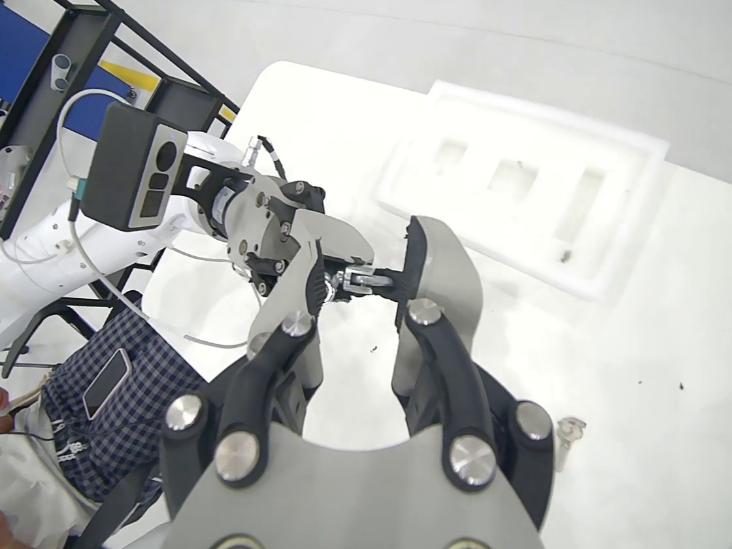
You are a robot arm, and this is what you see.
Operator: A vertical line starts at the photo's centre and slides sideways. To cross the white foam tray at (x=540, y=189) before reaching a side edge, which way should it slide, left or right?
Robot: Right.
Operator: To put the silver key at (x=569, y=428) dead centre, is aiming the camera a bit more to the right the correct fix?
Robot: Yes.
